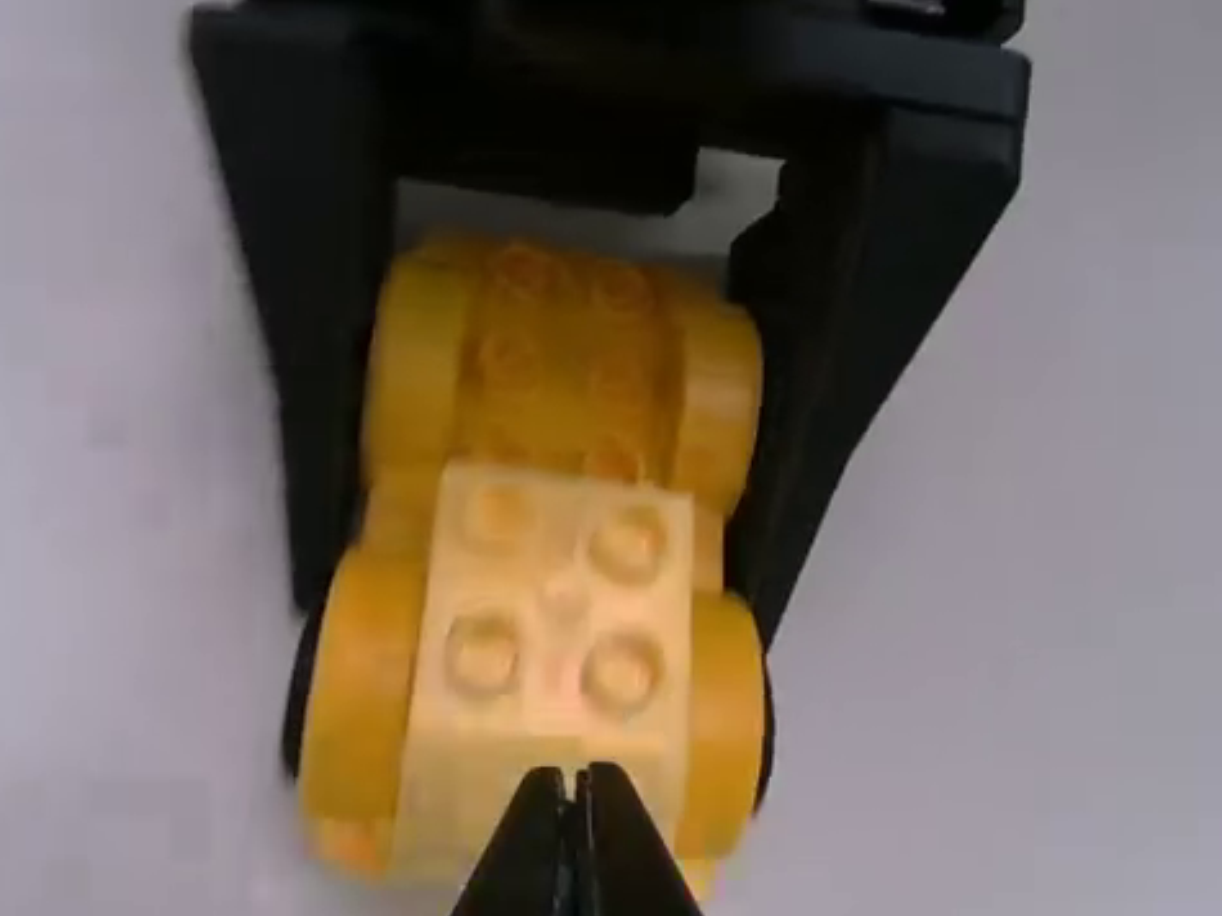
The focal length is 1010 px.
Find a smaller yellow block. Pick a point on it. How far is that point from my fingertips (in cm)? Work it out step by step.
Where the fingertips would meet: pixel (567, 822), depth ≈ 9.5 cm
Smaller yellow block: pixel (559, 582), depth ≈ 12.3 cm
Forward = object depth - fingertip depth = 12.3 - 9.5 = 2.8 cm
Right of the fingertips ≈ -0.1 cm
Down from the fingertips ≈ -1.9 cm
Straight-line distance = sqrt(forward^2 + right^2 + down^2) = sqrt(2.8^2 + (-0.1)^2 + (-1.9)^2) = 3.4 cm
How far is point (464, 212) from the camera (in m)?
0.189
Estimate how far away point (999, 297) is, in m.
0.204
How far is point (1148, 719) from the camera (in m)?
0.169
